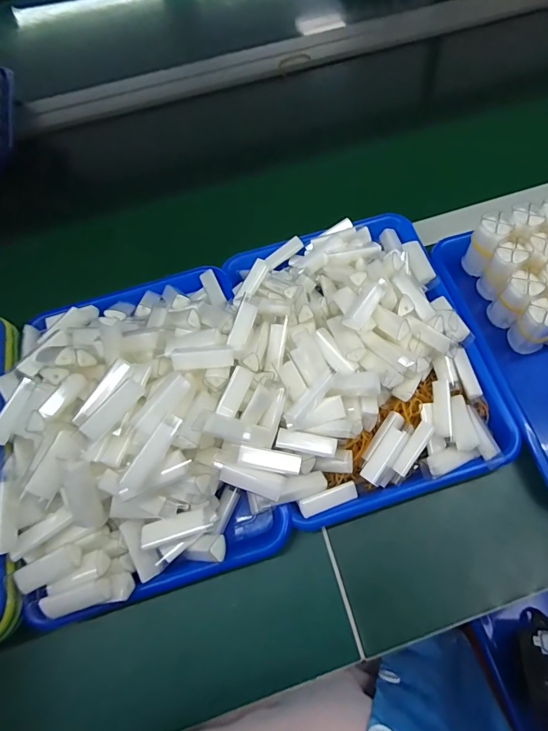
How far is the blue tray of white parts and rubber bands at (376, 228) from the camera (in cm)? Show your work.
Endpoints: (360, 221), (435, 491)
True span ≈ 29.6 cm
Apparent span = √((435 − 360)² + (491 − 221)²) = 280 px
Focal length ≈ 410 px
Distance = focal length × true span / apparent span = 410 × 29.6 / 280 = 43.3 cm
